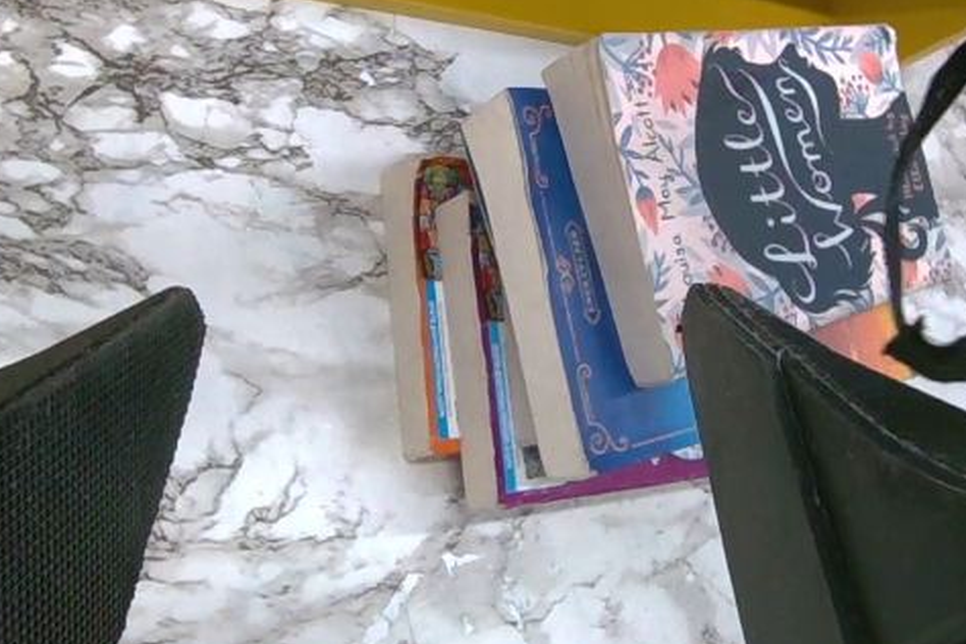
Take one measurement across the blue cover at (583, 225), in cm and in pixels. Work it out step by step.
Physical size: about 14.3 cm
Endpoints: (547, 92), (647, 458)
Size in pixels = sqrt((647 - 547)^2 + (458 - 92)^2) = 379 px
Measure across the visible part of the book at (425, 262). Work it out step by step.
Physical size: about 12.9 cm
Endpoints: (425, 155), (425, 457)
Size in pixels = 457 - 155 = 302 px
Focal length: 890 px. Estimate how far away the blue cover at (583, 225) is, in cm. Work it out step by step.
Distance from the camera = focal length * physical size / size in pixels = 890 * 14.3 / 379 = 33.6 cm
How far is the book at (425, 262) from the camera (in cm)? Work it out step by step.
Distance from the camera = focal length * physical size / size in pixels = 890 * 12.9 / 302 = 38.0 cm
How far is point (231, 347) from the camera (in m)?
0.353
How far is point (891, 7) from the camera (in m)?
0.607
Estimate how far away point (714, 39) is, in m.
0.362
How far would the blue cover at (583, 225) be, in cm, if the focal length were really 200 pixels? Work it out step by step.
Distance from the camera = focal length * physical size / size in pixels = 200 * 14.3 / 379 = 7.5 cm
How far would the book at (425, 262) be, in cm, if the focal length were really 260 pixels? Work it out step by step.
Distance from the camera = focal length * physical size / size in pixels = 260 * 12.9 / 302 = 11.1 cm
